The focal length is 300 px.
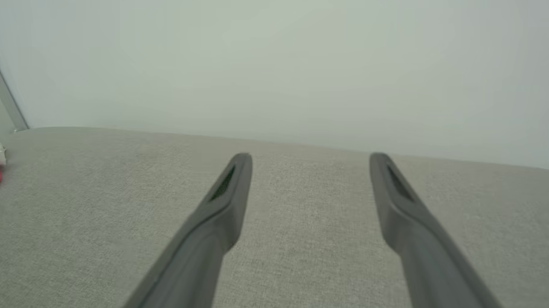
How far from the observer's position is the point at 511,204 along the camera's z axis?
33.1cm

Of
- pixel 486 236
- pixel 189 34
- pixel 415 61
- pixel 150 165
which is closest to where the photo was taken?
pixel 486 236

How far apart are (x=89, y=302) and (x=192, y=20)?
1.803 ft

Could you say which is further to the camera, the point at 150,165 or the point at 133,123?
the point at 133,123

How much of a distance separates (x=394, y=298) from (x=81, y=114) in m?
0.924

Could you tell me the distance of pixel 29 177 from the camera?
454 mm

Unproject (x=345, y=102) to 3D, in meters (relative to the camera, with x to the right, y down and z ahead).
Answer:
(0.151, -0.111, 0.616)

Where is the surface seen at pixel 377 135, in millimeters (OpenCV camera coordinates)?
(228, -42, 630)

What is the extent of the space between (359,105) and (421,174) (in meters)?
0.252

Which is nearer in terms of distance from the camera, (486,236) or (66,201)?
(486,236)

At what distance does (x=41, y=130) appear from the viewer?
65.0 centimetres

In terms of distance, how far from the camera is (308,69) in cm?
60.6

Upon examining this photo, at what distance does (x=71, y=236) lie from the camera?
0.337 m

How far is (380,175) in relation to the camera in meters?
0.091

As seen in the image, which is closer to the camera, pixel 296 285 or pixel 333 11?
pixel 296 285

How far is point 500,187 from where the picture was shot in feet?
1.190

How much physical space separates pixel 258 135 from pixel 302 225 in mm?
422

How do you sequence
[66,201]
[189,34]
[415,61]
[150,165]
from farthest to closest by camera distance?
[189,34] → [415,61] → [150,165] → [66,201]

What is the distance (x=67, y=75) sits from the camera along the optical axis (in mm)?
807

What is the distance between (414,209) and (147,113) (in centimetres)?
81.1

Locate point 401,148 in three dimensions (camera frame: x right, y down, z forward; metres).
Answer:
(0.280, -0.012, 0.625)

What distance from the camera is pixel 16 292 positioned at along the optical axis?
28.3cm

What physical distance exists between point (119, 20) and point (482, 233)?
79.2 centimetres
